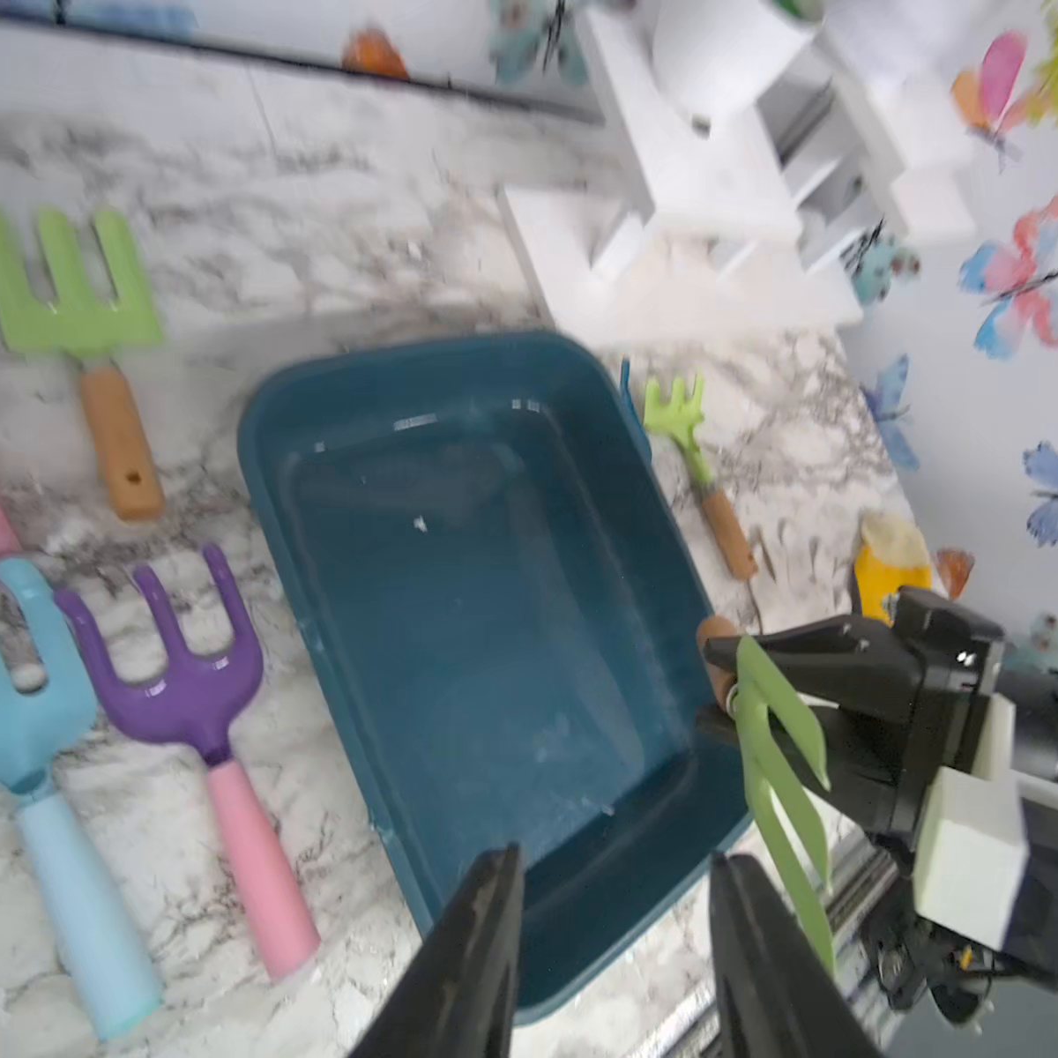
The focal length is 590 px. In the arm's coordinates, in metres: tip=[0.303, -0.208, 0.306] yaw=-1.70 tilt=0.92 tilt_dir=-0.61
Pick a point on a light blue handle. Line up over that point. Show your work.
Light blue handle: at (100, 942)
Spot straight below the gripper: (358, 790)
Error right in the image ≈ -0.092 m
Error up in the image ≈ -0.058 m
Image right, in the arm's axes = (cos(yaw), sin(yaw)) = (cos(-1.70), sin(-1.70)) = (-0.129, -0.992)
Image up, in the arm's axes = (-sin(yaw), cos(yaw)) = (0.992, -0.129)
Move = error right · image right + error up · image up = -0.092 · (-0.129, -0.992) + (-0.058) · (0.992, -0.129) = (-0.046, 0.099) m
Target = tip + move = (0.303, -0.208) + (-0.046, 0.099) = (0.257, -0.109) m
Distance to move = √((-0.046)² + 0.099²) = 0.109 m
Lined up before the move (within 0.02 m)? 0.109 ≥ 0.02, so no
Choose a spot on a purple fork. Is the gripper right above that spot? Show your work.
Purple fork: at (188, 703)
Spot straight below the gripper: (358, 790)
Error right in the image ≈ -0.078 m
Error up in the image ≈ 0.039 m
Image right, in the arm's axes = (cos(yaw), sin(yaw)) = (cos(-1.70), sin(-1.70)) = (-0.129, -0.992)
Image up, in the arm's axes = (-sin(yaw), cos(yaw)) = (0.992, -0.129)
Move = error right · image right + error up · image up = -0.078 · (-0.129, -0.992) + 0.039 · (0.992, -0.129) = (0.049, 0.072) m
Target = tip + move = (0.303, -0.208) + (0.049, 0.072) = (0.352, -0.136) m
Distance to move = √(0.049² + 0.072²) = 0.087 m
Lined up (within 0.02 m)? 0.087 ≥ 0.02, so no
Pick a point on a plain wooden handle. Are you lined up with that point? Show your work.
Plain wooden handle: at (106, 394)
Spot straight below the gripper: (358, 790)
Error right in the image ≈ -0.140 m
Error up in the image ≈ 0.187 m
Image right, in the arm's axes = (cos(yaw), sin(yaw)) = (cos(-1.70), sin(-1.70)) = (-0.129, -0.992)
Image up, in the arm's axes = (-sin(yaw), cos(yaw)) = (0.992, -0.129)
Move = error right · image right + error up · image up = -0.140 · (-0.129, -0.992) + 0.187 · (0.992, -0.129) = (0.204, 0.115) m
Target = tip + move = (0.303, -0.208) + (0.204, 0.115) = (0.507, -0.093) m
Distance to move = √(0.204² + 0.115²) = 0.234 m
Lined up (within 0.02 m)? 0.234 ≥ 0.02, so no
